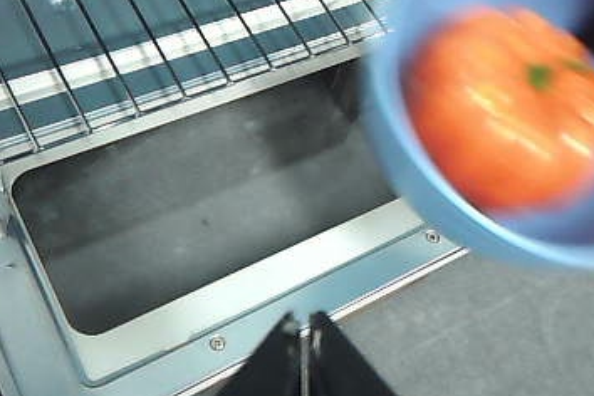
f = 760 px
Q: how far are the fingertips from the pumpkin @ (509,106) (centimetres)? Roughly is fine. Number only. 18
